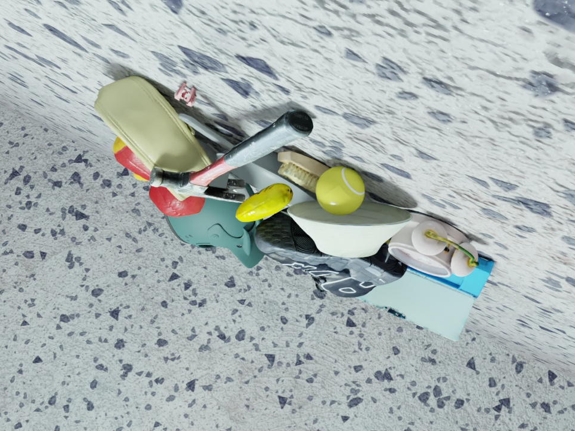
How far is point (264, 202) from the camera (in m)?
0.80
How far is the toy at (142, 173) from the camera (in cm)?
109.8
